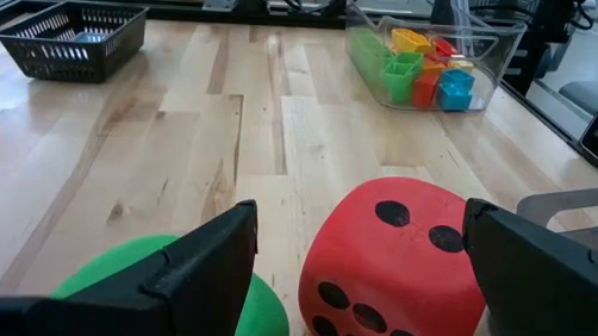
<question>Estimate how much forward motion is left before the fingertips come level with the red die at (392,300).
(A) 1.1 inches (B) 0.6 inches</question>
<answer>(A)</answer>
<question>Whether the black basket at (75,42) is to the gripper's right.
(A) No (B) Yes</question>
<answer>(A)</answer>
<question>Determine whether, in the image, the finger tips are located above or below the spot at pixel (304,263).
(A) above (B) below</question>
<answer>(A)</answer>
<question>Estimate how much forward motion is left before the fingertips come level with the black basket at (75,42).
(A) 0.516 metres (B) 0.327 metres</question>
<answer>(B)</answer>
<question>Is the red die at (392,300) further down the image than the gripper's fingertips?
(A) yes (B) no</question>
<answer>(A)</answer>
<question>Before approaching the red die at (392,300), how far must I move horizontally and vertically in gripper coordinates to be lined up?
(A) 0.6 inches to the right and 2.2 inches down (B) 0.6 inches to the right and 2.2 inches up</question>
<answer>(A)</answer>
